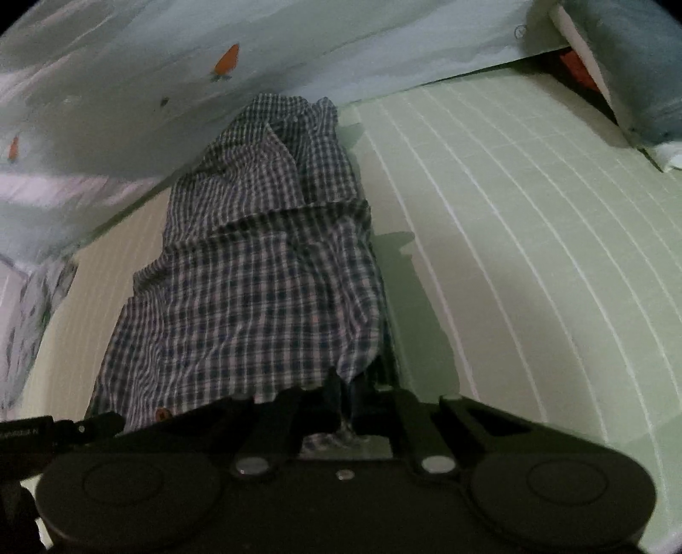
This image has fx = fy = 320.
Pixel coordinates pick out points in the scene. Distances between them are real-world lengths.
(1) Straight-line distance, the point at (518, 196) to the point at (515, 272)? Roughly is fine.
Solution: About 3 in, straight-line.
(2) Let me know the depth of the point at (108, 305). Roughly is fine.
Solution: It's roughly 15 in from the lens.
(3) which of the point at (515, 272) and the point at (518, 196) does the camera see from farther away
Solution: The point at (518, 196).
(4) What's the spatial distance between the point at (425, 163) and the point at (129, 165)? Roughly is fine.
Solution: Roughly 19 in.
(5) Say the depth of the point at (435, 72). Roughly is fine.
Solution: Somewhere near 15 in.
